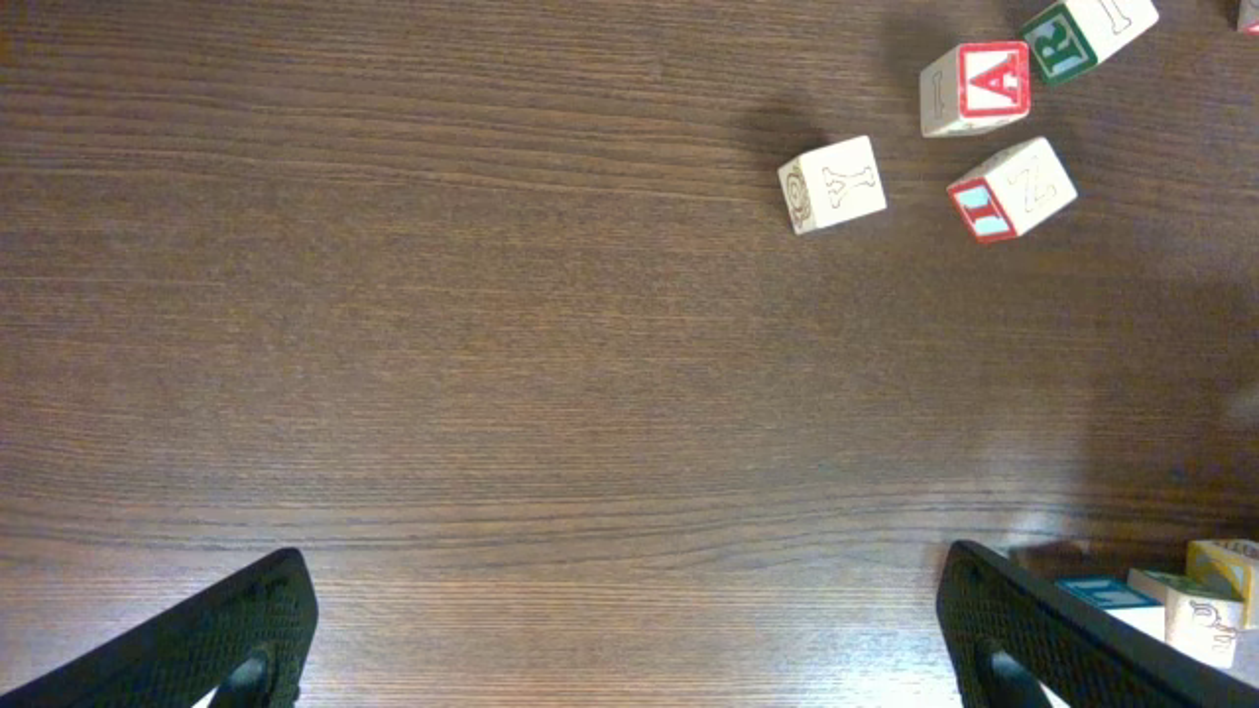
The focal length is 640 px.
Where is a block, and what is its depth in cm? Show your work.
Position in the image: (1016, 189)
Edges: (992, 159), (1034, 226)
Apparent span = √((1034 - 992)² + (226 - 159)²) = 79 px
True span ≈ 3.3 cm
Distance = focal length × true span / apparent span = 640 × 3.3 / 79 = 26.7 cm
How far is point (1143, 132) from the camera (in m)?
0.295
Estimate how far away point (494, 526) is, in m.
0.289
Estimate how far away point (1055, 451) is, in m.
0.304
